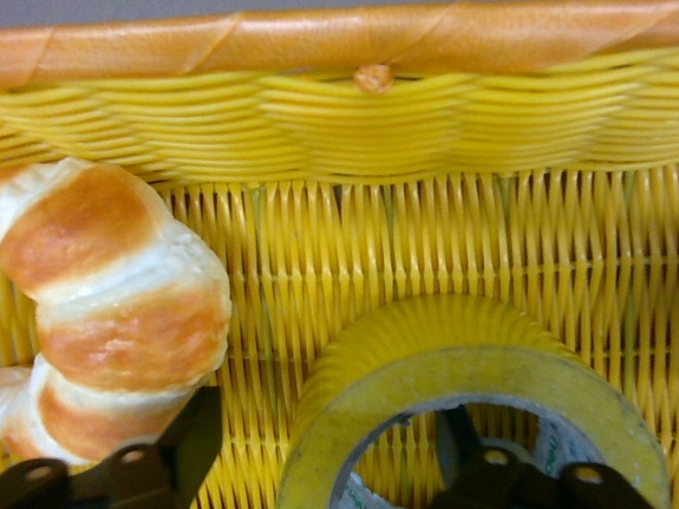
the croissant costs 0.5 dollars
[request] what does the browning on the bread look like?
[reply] golden-brown bands with pale stripes between
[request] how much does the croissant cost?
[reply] 0.5 dollars
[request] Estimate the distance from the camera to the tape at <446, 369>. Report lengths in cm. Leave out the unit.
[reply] 12.1
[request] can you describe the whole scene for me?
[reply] a croissant-shaped bread sits on the left and a roll of yellow tape is at the lower right, both in a yellow woven basket with an orange-brown rim. two dark gripper fingers poke in from the bottom edge.
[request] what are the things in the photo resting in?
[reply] a yellow woven basket
